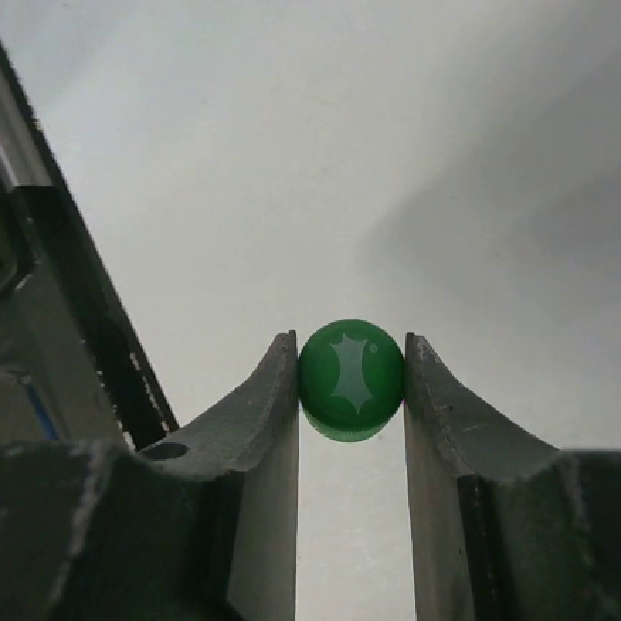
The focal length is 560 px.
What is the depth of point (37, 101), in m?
0.282
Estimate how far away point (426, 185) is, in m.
0.183
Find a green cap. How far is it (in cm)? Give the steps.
Location: (349, 365)
Edges: (351, 319), (351, 441)
Apparent span = 441 − 319 = 122 px
Real span ≈ 3.0 cm
Depth = focal length × real span / apparent span = 560 × 3.0 / 122 = 13.8 cm
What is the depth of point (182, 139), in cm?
23.5
